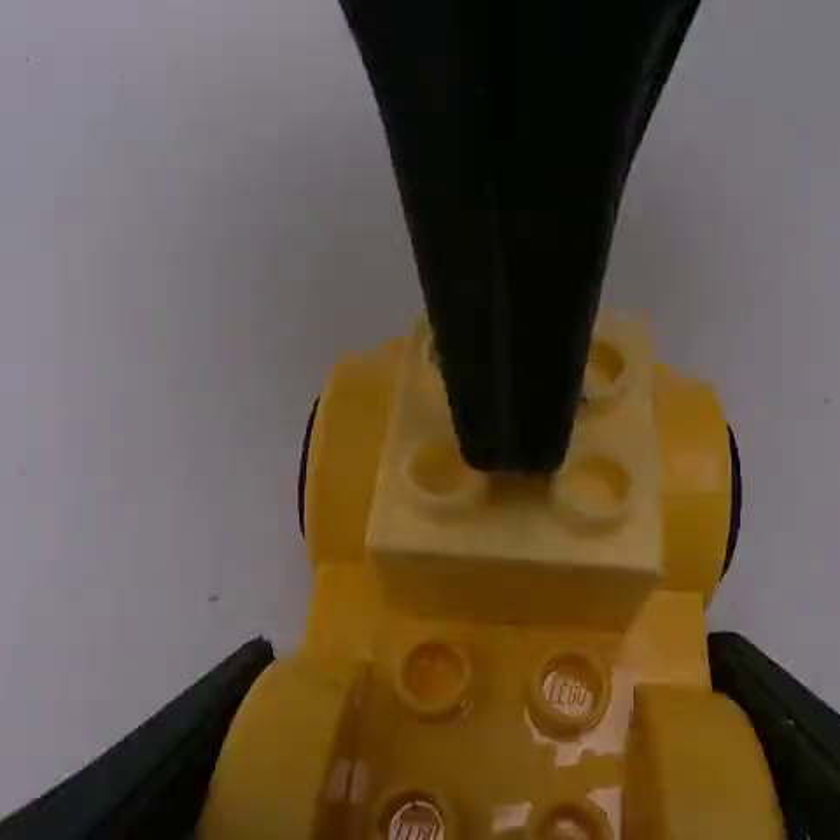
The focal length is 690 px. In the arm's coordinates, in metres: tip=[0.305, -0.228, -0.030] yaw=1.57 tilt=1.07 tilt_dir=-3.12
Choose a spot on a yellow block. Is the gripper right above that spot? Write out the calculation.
Yellow block: pixel (492, 763)
Spot straight below the gripper: (492, 674)
Offset right in the image: about 0.000 m
Offset up in the image: about -0.014 m
Image right, in the arm's axes = (cos(yaw), sin(yaw)) = (cos(1.57), sin(1.57)) = (0.001, 1.000)
Image up, in the arm's axes = (-sin(yaw), cos(yaw)) = (-1.000, 0.001)
Move = offset right * image right + offset up * image up = 0.000 * (0.001, 1.000) + (-0.014) * (-1.000, 0.001) = (0.014, 0.000) m
Goal = tip + move = (0.305, -0.228) + (0.014, 0.000) = (0.319, -0.228) m
Distance to move = sqrt(0.014^2 + 0.000^2) = 0.014 m
Lined up (within 0.02 m)? 0.014 < 0.02, so yes
